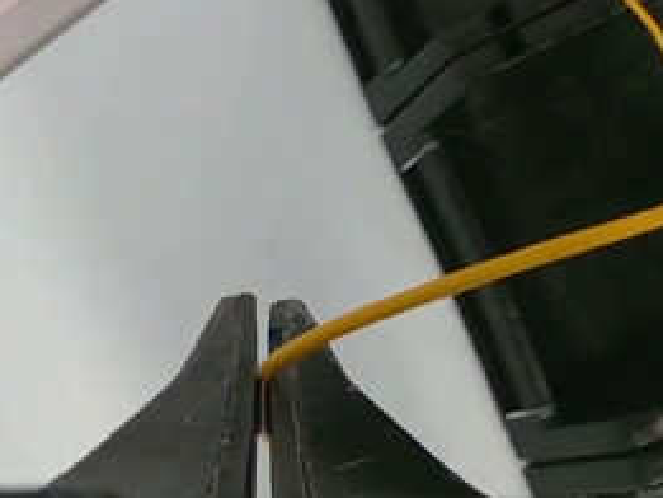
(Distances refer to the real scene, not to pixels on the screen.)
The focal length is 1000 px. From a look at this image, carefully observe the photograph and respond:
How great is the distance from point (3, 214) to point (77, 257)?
43 mm

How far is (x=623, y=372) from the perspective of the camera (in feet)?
1.124

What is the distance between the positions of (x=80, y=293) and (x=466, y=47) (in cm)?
20.9

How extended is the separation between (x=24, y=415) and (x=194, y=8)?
189 millimetres

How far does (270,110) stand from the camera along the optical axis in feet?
1.290

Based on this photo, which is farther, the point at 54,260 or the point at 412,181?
the point at 54,260

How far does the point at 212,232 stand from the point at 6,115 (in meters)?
0.114

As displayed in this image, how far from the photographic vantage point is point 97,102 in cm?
41.8

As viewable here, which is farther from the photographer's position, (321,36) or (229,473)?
(321,36)

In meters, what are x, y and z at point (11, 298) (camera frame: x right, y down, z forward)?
(-0.141, 0.022, 0.430)

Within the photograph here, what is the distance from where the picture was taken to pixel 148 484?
0.264 feet

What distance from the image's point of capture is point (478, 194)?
34.0 cm

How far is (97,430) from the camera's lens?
0.416 metres

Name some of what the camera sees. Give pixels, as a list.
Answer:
- yellow-orange cable [542,255]

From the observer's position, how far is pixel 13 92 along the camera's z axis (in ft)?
1.415

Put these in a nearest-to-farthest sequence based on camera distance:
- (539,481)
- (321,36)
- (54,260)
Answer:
(539,481) → (321,36) → (54,260)

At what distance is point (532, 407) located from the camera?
1.049 ft

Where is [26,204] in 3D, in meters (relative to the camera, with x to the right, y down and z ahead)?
(-0.134, -0.019, 0.428)
